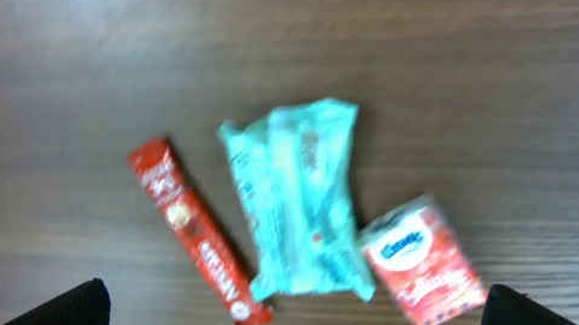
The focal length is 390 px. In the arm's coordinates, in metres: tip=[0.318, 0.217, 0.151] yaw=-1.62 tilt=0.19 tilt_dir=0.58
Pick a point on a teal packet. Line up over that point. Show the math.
Teal packet: pixel (290, 150)
Going straight down, the gripper lands at: (323, 158)
Gap right in the image ~ -0.018 m
Gap up in the image ~ 0.004 m
Image right, in the arm's axes = (cos(yaw), sin(yaw)) = (cos(-1.62), sin(-1.62)) = (-0.049, -0.999)
Image up, in the arm's axes = (-sin(yaw), cos(yaw)) = (0.999, -0.049)
Move = gap right * image right + gap up * image up = -0.018 * (-0.049, -0.999) + 0.004 * (0.999, -0.049) = (0.005, 0.018) m
Goal = tip + move = (0.318, 0.217) + (0.005, 0.018) = (0.323, 0.235) m
Length of the move = sqrt(0.005**2 + 0.018**2) = 0.019 m
Lined up before the move (within 0.02 m)? 0.019 < 0.02, so yes
